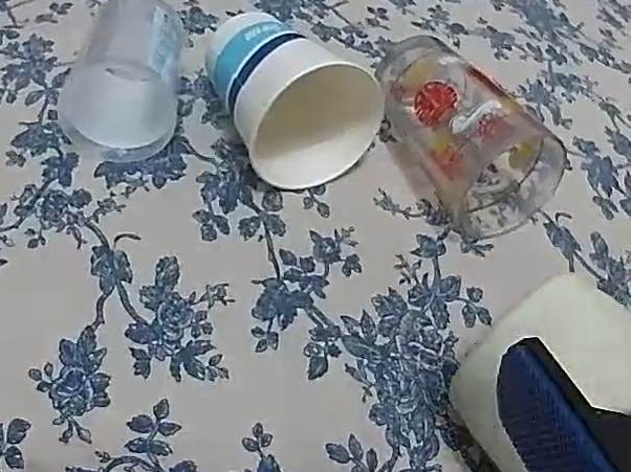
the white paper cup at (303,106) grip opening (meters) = 0.062
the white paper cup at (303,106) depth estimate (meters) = 0.299
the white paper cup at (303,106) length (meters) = 0.095
